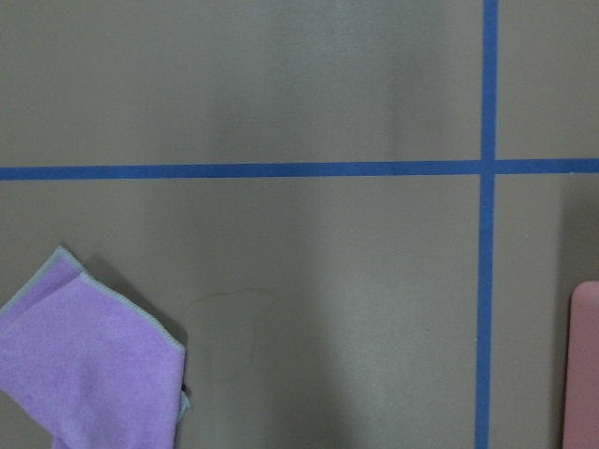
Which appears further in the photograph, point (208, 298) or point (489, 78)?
point (208, 298)

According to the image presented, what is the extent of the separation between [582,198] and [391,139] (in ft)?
0.45

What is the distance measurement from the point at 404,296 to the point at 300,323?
3.12 inches

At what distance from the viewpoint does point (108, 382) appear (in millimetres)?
328

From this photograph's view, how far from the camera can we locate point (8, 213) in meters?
0.34

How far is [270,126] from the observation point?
0.32 meters

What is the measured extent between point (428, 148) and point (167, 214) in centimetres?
19.8

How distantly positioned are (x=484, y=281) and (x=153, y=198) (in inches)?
9.89

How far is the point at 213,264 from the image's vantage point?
0.33 metres

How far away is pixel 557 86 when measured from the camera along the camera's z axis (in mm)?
295

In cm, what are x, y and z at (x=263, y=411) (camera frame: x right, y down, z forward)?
(-2.9, 14.5, 33.3)

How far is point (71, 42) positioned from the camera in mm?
323

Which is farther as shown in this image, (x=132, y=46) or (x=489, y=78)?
(x=132, y=46)

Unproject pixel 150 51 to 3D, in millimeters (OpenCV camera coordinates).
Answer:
(-111, -126, 319)

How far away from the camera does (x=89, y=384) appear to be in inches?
12.89

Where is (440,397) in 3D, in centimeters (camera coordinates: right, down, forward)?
(10.3, 12.8, 31.9)

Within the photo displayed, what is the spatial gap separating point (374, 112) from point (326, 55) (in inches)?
2.10

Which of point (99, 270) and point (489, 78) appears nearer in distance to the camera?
point (489, 78)

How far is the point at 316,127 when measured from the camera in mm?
312

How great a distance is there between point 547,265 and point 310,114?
19.9 centimetres

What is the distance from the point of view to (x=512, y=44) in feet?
0.97
